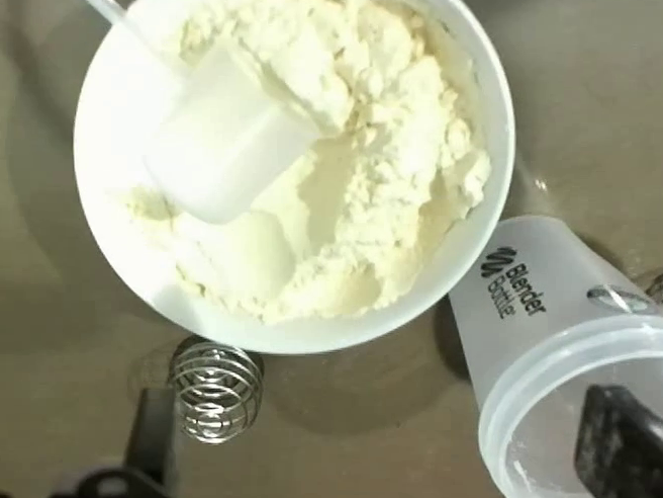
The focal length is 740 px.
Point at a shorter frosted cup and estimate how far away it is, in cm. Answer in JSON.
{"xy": [549, 291], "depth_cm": 28.5}
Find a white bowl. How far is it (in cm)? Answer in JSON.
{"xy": [292, 332], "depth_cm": 33.1}
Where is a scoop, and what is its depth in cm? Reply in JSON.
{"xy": [224, 144], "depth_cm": 27.7}
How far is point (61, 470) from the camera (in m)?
0.46
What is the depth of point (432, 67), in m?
0.26
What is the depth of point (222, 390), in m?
0.42
